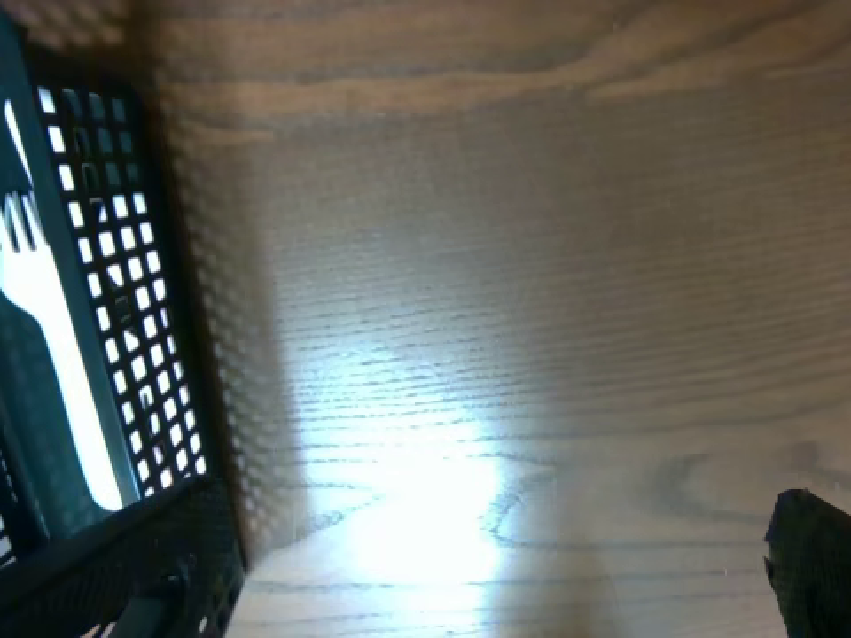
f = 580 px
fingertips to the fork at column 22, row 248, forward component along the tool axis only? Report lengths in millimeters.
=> Approx. 165 millimeters.
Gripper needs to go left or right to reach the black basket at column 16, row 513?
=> The answer is left.
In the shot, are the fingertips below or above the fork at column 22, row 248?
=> The fingertips appear below the fork at column 22, row 248 in the shot.
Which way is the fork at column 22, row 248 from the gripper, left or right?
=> The fork at column 22, row 248? left.
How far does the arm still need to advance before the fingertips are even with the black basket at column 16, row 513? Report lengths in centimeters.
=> 14.3 centimeters forward.
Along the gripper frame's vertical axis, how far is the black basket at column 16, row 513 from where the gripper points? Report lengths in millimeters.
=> It's 135 millimeters down in the gripper's frame.
